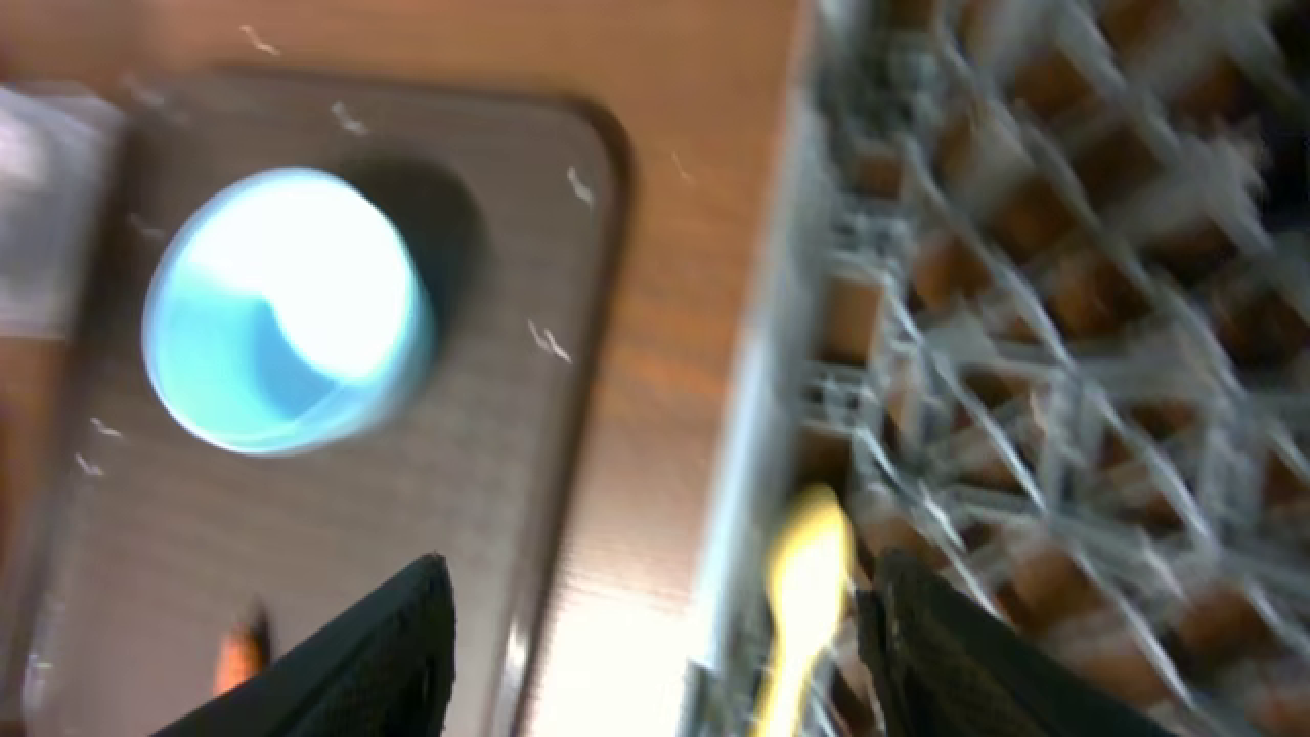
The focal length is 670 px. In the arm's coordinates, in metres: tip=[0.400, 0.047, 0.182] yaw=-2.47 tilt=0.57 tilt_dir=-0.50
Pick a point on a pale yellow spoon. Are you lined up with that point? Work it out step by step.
Pale yellow spoon: at (811, 551)
Where the gripper would land: (730, 523)
Error right in the picture ≈ 0.021 m
Error up in the picture ≈ -0.017 m
Picture right, in the arm's axes = (cos(yaw), sin(yaw)) = (cos(-2.47), sin(-2.47)) = (-0.783, -0.622)
Picture up, in the arm's axes = (-sin(yaw), cos(yaw)) = (0.622, -0.783)
Move = error right × picture right + error up × picture up = 0.021 × (-0.783, -0.622) + (-0.017) × (0.622, -0.783) = (-0.027, 0.000) m
Target = tip + move = (0.400, 0.047) + (-0.027, 0.000) = (0.373, 0.047) m
Distance to move = √((-0.027)² + 0.000²) = 0.027 m
Lined up (within 0.02 m)? 0.027 ≥ 0.02, so no
